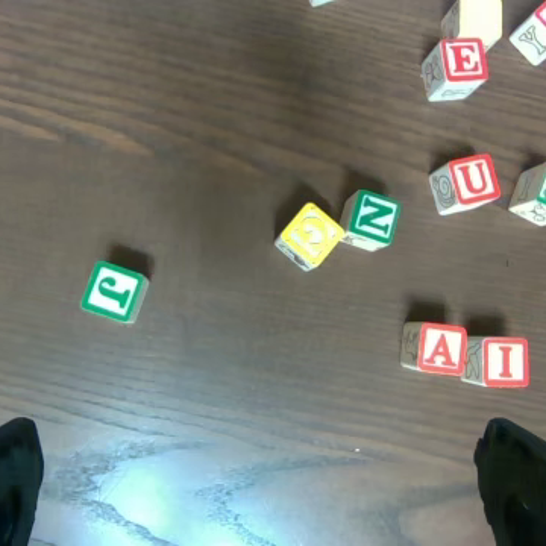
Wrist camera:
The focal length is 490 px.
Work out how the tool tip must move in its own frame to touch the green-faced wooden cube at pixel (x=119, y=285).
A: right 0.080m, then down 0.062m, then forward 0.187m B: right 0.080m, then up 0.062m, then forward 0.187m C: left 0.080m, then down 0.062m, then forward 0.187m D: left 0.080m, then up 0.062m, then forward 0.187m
C
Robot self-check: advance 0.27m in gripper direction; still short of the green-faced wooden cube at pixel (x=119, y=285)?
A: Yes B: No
B
